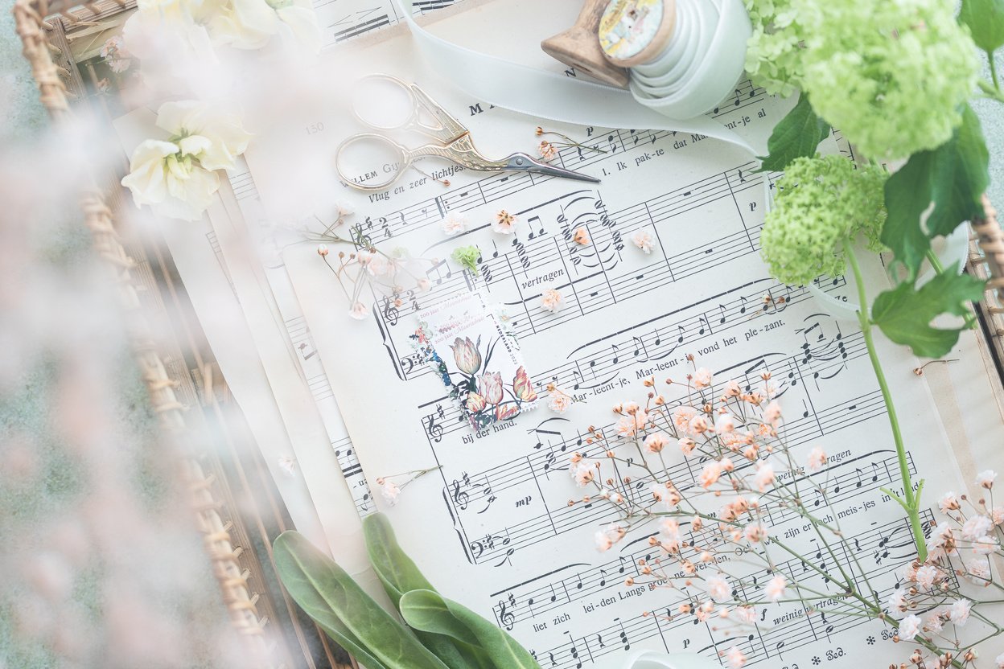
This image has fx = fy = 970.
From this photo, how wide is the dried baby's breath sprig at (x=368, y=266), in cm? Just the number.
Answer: 3.3
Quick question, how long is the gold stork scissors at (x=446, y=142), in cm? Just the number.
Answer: 9.4
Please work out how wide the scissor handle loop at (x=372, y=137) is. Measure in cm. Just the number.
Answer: 2.2
